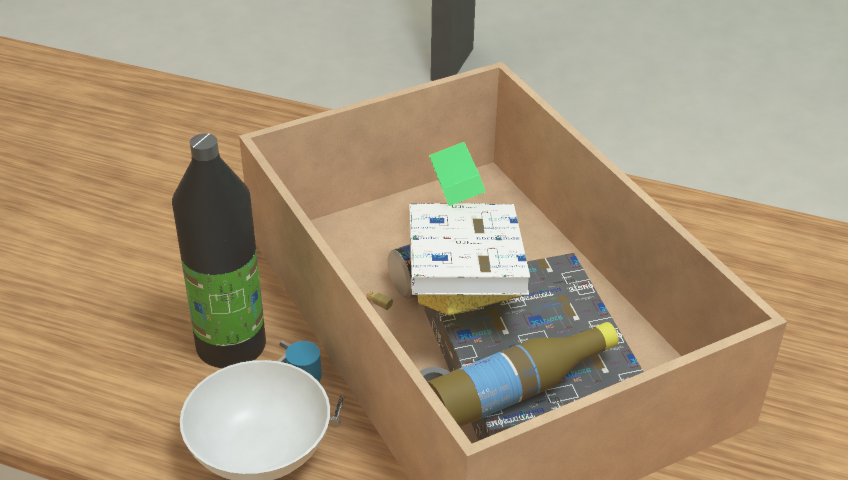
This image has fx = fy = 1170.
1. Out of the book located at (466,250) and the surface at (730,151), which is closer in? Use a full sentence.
Comparing the book located at (466,250) and the surface at (730,151), the smaller distance from the camera belongs to the book located at (466,250).
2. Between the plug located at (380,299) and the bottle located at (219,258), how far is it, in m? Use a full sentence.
distance from the bottle located at (219,258) to the plug located at (380,299) is roughly 0.26 metres
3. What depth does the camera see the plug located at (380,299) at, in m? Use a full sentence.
The distance from the camera to the plug located at (380,299) comes out to 1.52 metres.
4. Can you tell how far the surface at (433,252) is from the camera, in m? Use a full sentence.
The camera sees the surface at (433,252) at a depth of 1.39 metres.
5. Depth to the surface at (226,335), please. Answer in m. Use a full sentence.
Looking through the camera, the surface at (226,335) is about 1.41 metres away.
